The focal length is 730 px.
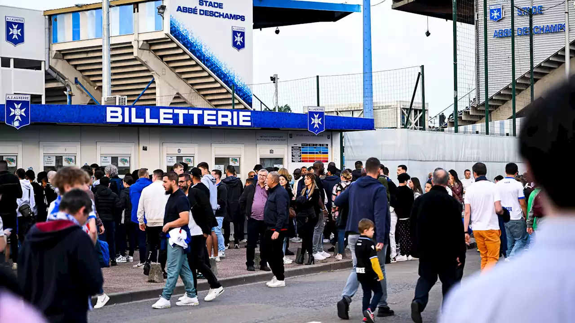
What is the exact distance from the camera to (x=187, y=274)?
10195 mm

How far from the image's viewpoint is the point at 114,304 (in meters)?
10.8

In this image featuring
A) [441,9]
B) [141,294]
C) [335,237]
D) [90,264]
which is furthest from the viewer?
[441,9]

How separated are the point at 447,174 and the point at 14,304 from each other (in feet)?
24.9

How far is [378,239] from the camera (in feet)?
30.2

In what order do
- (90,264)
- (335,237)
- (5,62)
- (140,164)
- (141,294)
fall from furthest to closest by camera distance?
1. (5,62)
2. (140,164)
3. (335,237)
4. (141,294)
5. (90,264)

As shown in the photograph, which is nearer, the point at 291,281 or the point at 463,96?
the point at 291,281

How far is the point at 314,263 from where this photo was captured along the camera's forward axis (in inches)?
592

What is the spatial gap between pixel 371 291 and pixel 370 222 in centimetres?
83

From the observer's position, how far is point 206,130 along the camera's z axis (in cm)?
2091

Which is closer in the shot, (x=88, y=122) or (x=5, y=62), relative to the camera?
(x=88, y=122)

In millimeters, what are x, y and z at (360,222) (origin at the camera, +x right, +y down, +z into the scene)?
(887, 741, 8789)

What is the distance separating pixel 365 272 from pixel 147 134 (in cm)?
1251

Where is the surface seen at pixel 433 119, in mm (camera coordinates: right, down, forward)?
(6318, -1815, 31438)

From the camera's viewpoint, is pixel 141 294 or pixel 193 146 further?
pixel 193 146

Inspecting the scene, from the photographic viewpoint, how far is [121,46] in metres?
28.8

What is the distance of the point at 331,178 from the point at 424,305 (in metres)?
8.43

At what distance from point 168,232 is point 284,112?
12069 mm

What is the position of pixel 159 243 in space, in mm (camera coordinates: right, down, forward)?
(-2333, 1497, 13281)

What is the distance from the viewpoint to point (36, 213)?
580 inches

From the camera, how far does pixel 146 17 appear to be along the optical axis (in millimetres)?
27984

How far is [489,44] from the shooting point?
46.1 metres

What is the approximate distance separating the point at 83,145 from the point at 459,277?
1279cm
